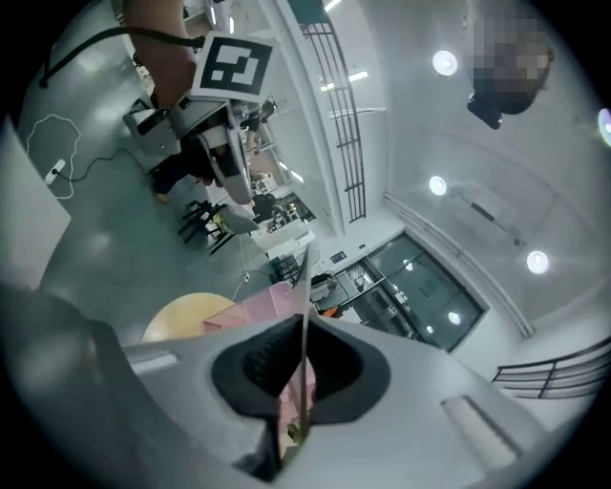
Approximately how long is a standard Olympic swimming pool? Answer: A standard Olympic swimming pool is 50 metres long.
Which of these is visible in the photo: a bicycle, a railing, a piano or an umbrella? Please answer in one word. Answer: Railing
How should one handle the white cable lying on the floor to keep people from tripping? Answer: Coil it and move it aside.
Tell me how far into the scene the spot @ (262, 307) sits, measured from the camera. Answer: 0.33 metres, roughly.
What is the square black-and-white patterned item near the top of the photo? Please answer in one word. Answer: Marker
